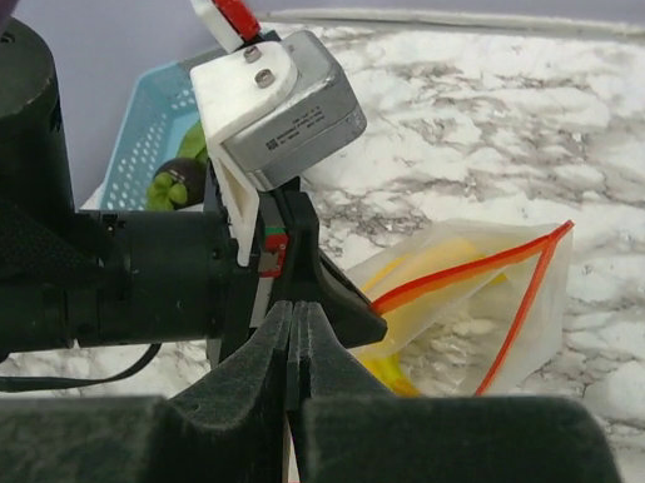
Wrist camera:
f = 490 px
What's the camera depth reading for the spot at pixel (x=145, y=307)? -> 18.5 cm
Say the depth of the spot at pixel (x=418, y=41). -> 66.1 cm
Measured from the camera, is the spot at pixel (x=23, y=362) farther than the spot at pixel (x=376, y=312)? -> Yes
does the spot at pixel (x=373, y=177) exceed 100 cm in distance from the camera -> No
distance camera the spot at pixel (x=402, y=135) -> 57.3 cm
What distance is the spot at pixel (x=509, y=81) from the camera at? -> 56.4 cm
